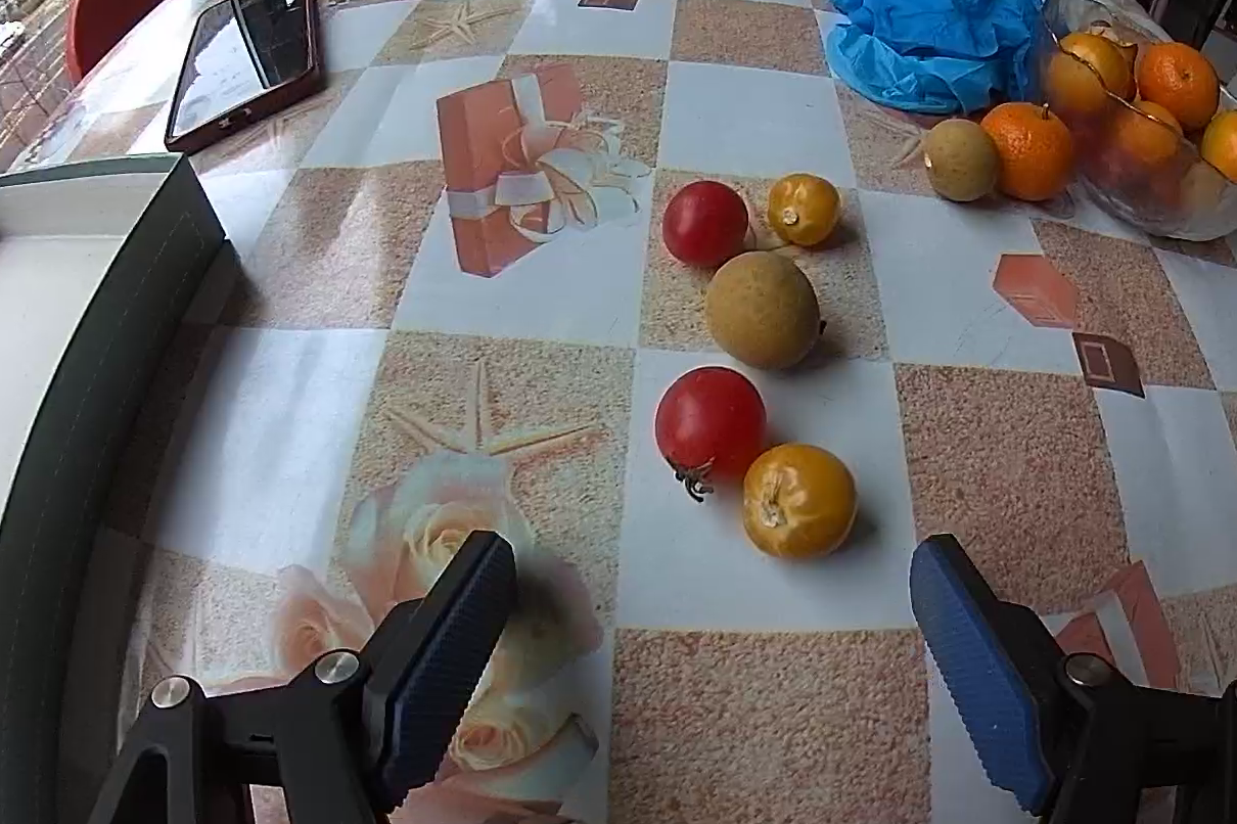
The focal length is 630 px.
The phone at x=252, y=63 doesn't move. Which way, right or left, does the small orange fruit at x=1036, y=146 need to travel in the image to reach it?
=> Left
Determine if the small orange fruit at x=1036, y=146 sits right or left of the brown round fruit at x=763, y=317 in the picture.
=> Right
right or left: where does the phone at x=252, y=63 have to go to get to the red tomato at x=712, y=414?
=> Right
So to get the phone at x=252, y=63 to the red tomato at x=712, y=414, are we moving it closer to the camera or farther from the camera?
=> Closer
To bring the phone at x=252, y=63 over to the brown round fruit at x=763, y=317, does the robot need to move it down or up in the image?
=> Down
Measured from the camera, is the brown round fruit at x=763, y=317 farther or closer than the phone at x=252, y=63?
=> Closer
Would the red tomato at x=712, y=414 be too wide for fingers opened to 0.4 inches? Answer yes or no.
=> Yes
